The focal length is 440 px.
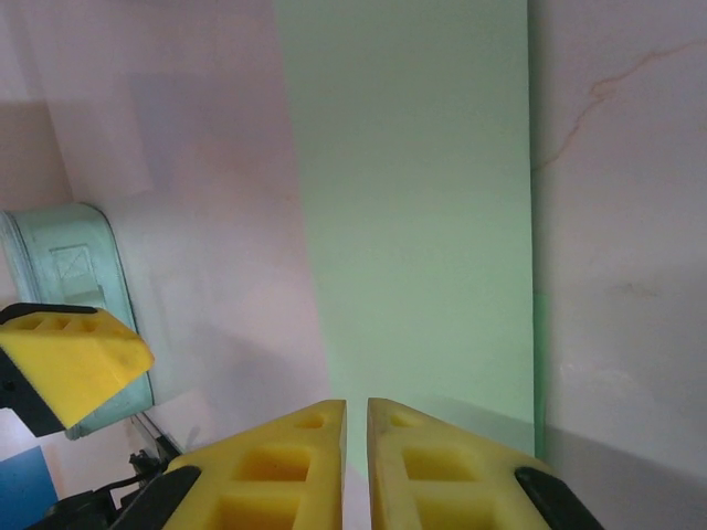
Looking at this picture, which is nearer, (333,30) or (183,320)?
(333,30)

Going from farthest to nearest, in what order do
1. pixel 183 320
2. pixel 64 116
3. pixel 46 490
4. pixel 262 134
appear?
pixel 46 490 → pixel 64 116 → pixel 183 320 → pixel 262 134

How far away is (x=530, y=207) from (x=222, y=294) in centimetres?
20.3

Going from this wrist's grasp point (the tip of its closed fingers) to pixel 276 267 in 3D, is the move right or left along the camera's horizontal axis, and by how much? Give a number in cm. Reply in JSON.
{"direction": "left", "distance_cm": 3.6}

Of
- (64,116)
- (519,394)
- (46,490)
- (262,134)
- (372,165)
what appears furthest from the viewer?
(46,490)

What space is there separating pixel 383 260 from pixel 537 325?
0.053m

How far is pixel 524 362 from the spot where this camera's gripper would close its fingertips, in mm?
46

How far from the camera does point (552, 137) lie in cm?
9.0

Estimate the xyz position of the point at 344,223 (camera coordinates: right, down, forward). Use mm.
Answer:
(-3, -15, 152)

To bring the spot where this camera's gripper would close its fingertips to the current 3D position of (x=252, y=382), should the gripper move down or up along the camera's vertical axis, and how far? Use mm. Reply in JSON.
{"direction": "down", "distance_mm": 37}

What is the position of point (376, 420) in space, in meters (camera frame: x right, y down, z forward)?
(0.005, 0.028, 0.079)

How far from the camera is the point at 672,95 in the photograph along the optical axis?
74mm

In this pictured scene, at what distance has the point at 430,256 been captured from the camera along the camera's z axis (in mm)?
125

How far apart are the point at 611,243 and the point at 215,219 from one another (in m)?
0.199

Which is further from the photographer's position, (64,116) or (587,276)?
(64,116)

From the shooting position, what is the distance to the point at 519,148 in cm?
9.7

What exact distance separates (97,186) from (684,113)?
0.522 m

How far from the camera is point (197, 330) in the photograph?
319 mm

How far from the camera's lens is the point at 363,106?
0.131 m

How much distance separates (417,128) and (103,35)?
1.027 feet

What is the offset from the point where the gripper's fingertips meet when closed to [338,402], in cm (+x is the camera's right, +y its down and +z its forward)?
(-0.4, -0.6, -0.6)

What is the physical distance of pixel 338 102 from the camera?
0.138m

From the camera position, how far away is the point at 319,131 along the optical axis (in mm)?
150

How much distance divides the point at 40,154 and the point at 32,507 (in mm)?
519

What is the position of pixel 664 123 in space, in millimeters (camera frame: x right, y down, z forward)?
(55, -25, 75)

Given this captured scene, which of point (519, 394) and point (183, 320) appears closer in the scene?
point (519, 394)

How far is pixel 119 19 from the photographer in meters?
0.280
